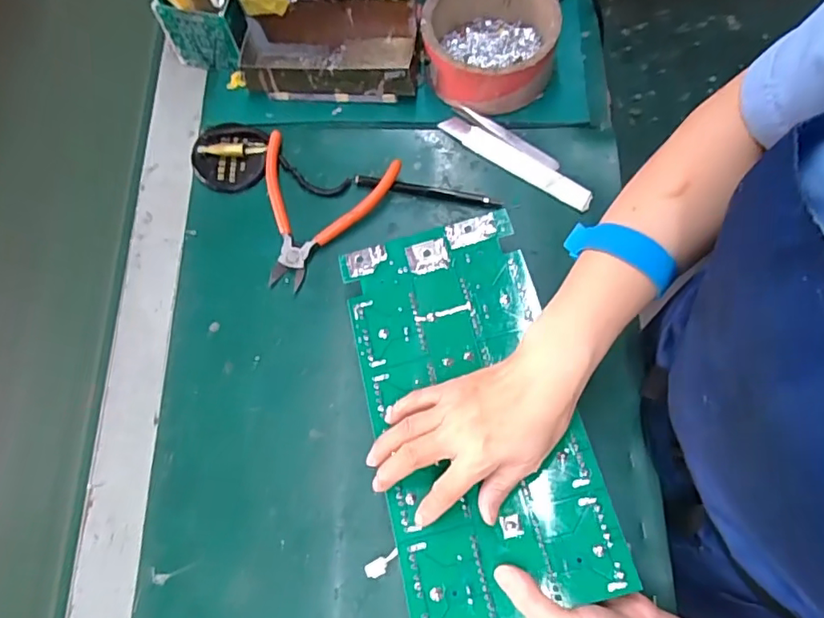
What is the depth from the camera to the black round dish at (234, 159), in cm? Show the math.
Opposite edges: (191, 159), (265, 159)
True size across the line of sight ~ 6.8 cm
Size in pixels = 265 - 191 = 74 px
Focal length ~ 550 px
Distance = focal length * true size / size in pixels = 550 * 6.8 / 74 = 50.5 cm
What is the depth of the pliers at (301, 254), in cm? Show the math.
Opposite edges: (273, 129), (273, 285)
True size across the line of sight ~ 13.7 cm
Size in pixels = 285 - 129 = 156 px
Distance = focal length * true size / size in pixels = 550 * 13.7 / 156 = 48.3 cm
